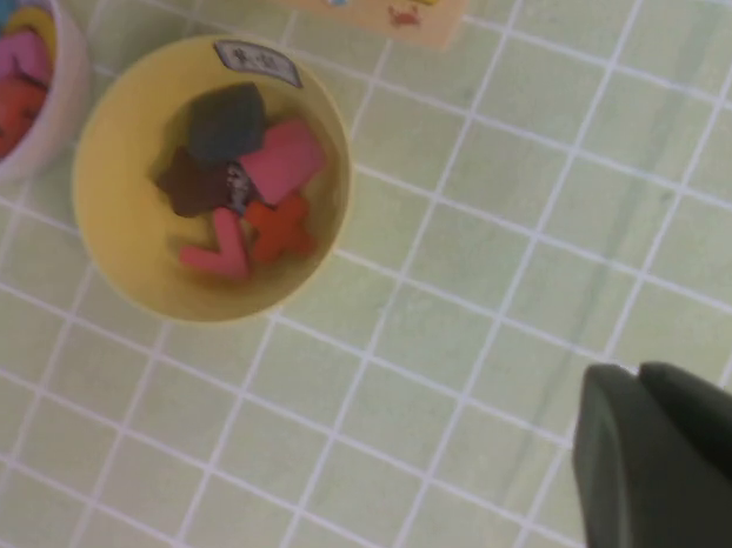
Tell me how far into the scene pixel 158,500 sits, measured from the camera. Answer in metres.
0.369
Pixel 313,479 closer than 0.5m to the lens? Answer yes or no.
Yes
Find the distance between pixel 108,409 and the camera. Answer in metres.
0.376
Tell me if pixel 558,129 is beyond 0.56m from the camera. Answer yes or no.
No
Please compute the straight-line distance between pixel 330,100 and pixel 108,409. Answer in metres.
0.200
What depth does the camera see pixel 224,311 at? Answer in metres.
0.335
